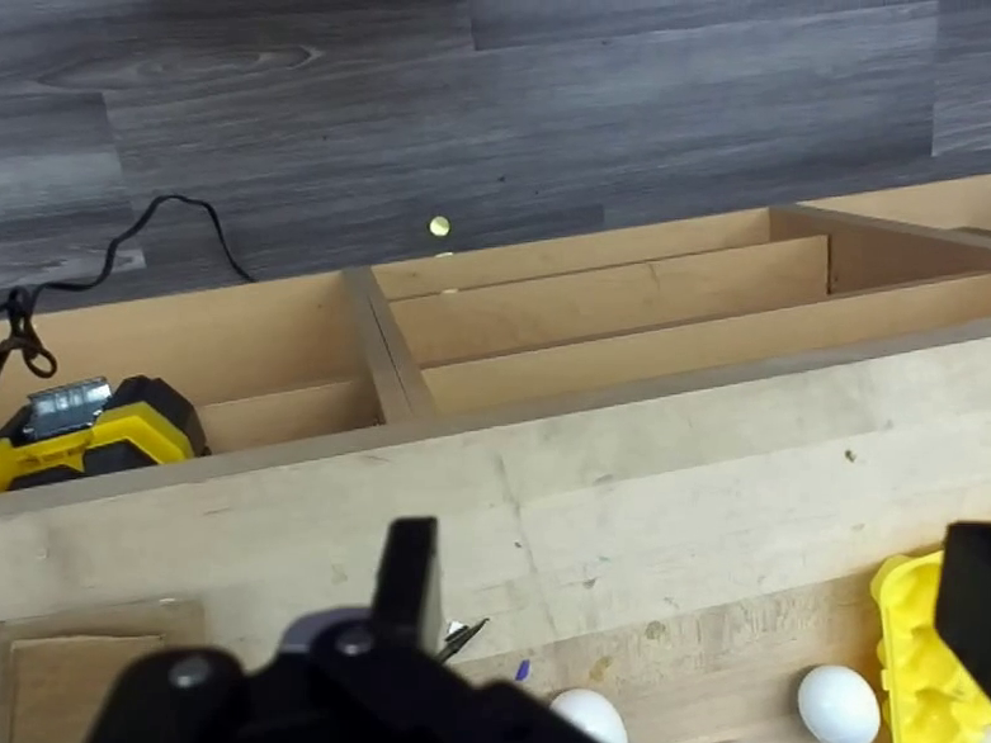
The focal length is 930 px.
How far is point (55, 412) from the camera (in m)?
0.58
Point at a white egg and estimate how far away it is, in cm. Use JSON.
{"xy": [836, 699], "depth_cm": 55.7}
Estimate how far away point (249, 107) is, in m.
1.24
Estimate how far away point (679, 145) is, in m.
1.40
